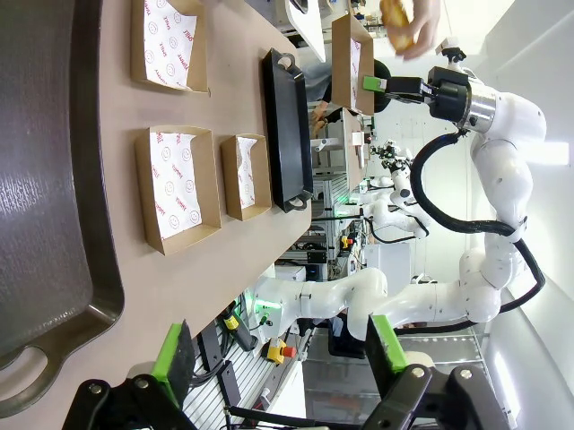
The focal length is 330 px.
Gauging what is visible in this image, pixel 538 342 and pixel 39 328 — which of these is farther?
pixel 538 342

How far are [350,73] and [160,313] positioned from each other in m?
0.40

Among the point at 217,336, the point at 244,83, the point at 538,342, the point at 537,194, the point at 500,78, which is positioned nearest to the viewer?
the point at 244,83

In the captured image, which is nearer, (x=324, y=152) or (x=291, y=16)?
(x=291, y=16)

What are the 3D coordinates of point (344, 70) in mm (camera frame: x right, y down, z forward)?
(80, -205, 410)

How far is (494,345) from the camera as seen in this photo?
122.91 inches

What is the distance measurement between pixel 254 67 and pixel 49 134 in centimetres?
50.4

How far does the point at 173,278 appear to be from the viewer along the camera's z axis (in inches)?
15.62

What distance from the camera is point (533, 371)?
2.16m

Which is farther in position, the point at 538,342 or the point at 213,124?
the point at 538,342

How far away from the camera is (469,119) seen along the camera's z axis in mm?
462

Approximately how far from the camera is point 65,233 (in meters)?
0.24

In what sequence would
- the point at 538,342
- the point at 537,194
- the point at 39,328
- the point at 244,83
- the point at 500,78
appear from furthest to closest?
1. the point at 500,78
2. the point at 537,194
3. the point at 538,342
4. the point at 244,83
5. the point at 39,328

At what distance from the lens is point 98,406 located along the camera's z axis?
0.07 m

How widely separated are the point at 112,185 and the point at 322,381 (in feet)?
14.05

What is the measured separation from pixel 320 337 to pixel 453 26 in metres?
4.46

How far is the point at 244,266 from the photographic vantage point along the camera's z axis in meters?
0.60

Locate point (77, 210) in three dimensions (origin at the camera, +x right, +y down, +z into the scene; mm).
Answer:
(-192, -8, 256)

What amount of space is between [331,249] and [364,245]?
55.5 centimetres

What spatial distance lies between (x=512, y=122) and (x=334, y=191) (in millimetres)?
2193

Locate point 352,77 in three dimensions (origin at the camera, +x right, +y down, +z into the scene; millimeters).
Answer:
(92, -198, 419)

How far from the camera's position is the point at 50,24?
0.20 meters

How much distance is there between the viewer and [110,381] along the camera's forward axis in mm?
278
